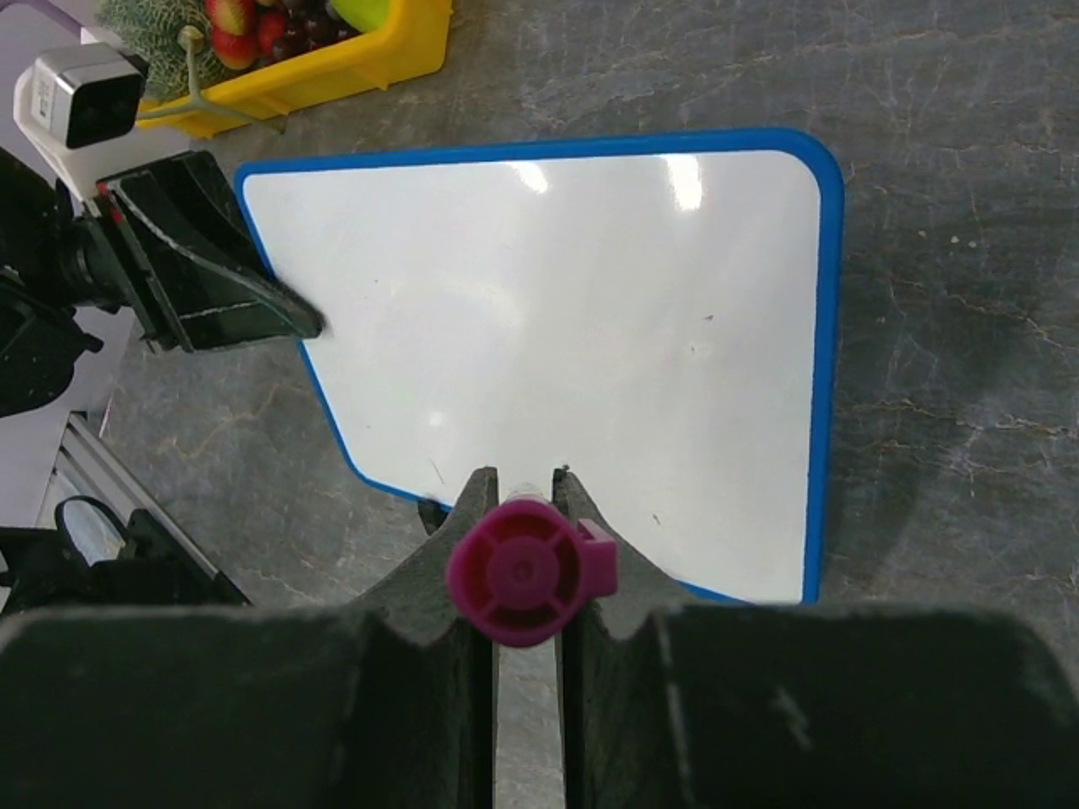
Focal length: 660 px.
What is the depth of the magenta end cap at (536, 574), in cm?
7.8
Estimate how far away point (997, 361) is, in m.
0.278
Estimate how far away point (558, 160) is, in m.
0.234
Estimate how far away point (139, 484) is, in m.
0.666
